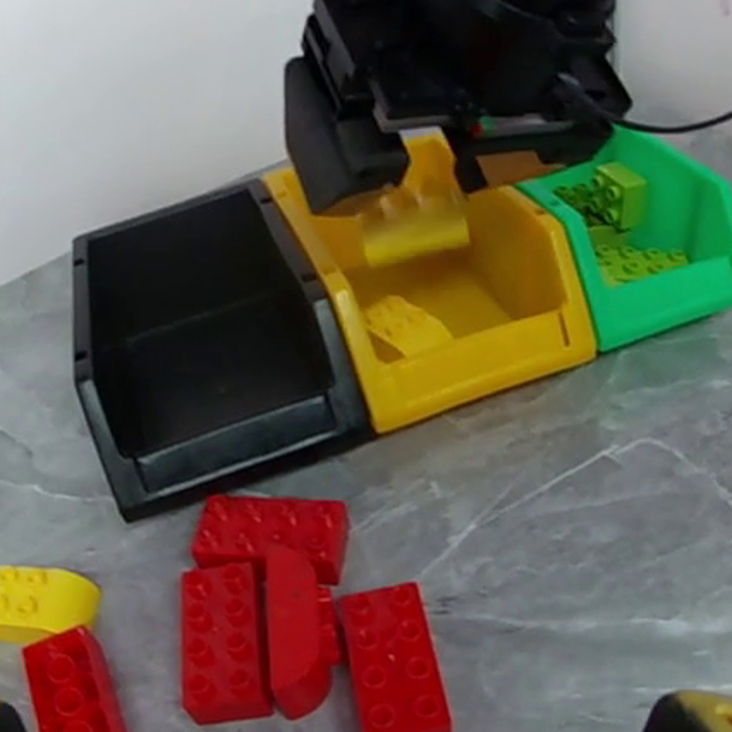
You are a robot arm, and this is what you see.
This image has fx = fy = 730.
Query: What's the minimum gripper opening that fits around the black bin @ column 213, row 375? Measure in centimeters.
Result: About 11.8 cm.
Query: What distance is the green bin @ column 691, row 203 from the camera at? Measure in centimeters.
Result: About 38.1 cm.
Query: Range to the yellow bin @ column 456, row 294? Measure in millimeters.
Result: About 433 mm.
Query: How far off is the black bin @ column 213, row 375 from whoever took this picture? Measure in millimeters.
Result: About 412 mm.
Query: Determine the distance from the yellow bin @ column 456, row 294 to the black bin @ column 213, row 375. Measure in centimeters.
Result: About 15.2 cm.
